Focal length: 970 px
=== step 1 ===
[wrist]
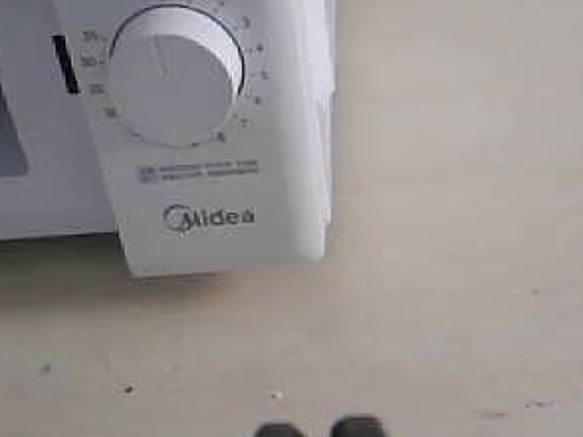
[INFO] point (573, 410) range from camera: 0.343m
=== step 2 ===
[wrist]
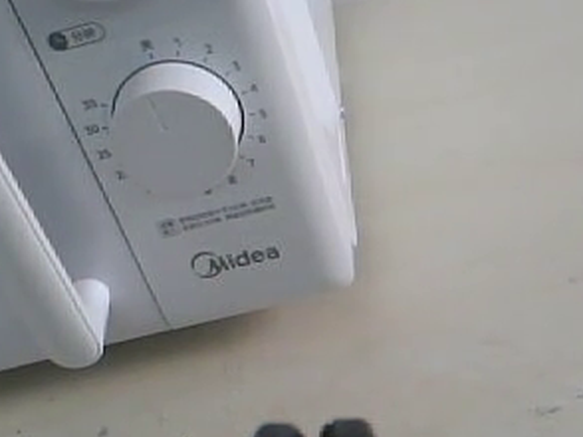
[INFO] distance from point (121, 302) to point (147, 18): 0.126m
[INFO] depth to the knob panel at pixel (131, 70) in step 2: 0.335m
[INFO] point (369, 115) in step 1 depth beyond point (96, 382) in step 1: 0.146m
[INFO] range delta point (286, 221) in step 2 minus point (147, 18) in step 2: 0.050m
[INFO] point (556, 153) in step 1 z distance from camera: 0.478m
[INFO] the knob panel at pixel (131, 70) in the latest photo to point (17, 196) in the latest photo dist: 0.059m
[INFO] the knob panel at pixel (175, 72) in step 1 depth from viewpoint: 0.331m
